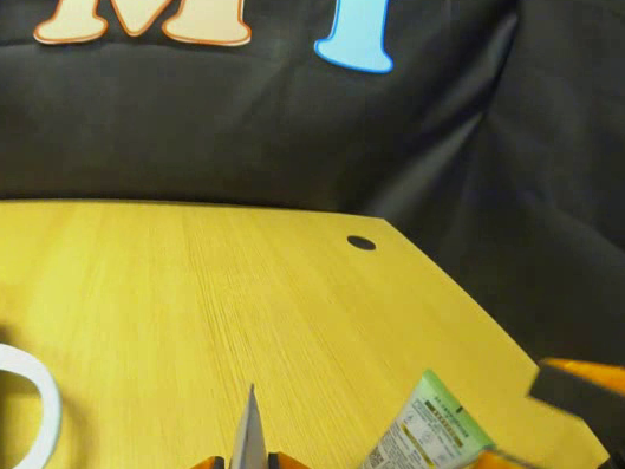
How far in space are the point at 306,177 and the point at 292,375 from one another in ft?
1.50

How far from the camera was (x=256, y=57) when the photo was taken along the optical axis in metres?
0.55

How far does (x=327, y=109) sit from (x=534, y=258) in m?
0.53

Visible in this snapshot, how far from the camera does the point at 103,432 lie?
20.8cm

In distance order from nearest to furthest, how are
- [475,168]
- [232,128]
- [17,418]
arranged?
[17,418] < [232,128] < [475,168]

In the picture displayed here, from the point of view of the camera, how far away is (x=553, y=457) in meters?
0.30

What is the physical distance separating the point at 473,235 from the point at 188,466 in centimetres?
69.5

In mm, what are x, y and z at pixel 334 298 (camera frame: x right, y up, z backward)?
(30, -92, -479)

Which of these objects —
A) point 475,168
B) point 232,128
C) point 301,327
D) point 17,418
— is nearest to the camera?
point 17,418

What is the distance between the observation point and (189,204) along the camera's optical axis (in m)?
0.65

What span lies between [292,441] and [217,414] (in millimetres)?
66

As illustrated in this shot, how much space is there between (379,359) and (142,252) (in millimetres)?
338

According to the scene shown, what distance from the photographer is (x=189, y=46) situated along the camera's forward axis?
505mm

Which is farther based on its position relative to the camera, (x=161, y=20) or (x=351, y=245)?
(x=351, y=245)

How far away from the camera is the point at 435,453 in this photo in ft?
0.48

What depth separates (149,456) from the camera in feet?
0.67

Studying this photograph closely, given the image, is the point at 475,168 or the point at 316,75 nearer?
the point at 316,75

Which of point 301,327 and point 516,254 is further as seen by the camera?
point 516,254

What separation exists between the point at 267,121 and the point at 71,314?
46.6 centimetres

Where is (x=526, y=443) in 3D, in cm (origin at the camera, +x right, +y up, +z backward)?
(25.8, -24.6, -31.7)

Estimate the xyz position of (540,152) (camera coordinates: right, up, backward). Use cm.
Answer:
(46.9, 21.0, -66.1)

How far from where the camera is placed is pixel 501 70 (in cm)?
68.2

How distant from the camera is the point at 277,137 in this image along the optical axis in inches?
25.36
